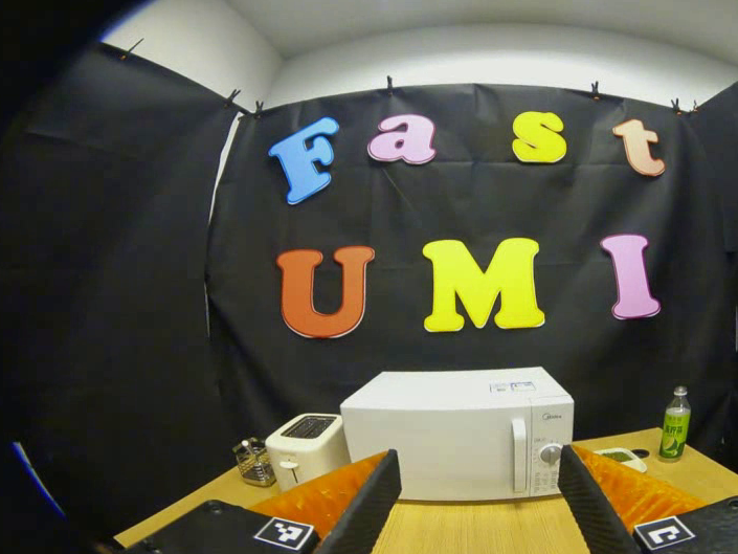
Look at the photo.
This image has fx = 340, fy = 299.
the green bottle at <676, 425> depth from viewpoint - 383 millimetres.
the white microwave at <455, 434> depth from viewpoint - 468 millimetres.
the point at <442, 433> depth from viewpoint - 474 millimetres.
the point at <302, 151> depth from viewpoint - 1112 millimetres.
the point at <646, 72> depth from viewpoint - 878 millimetres.
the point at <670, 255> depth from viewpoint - 717 millimetres.
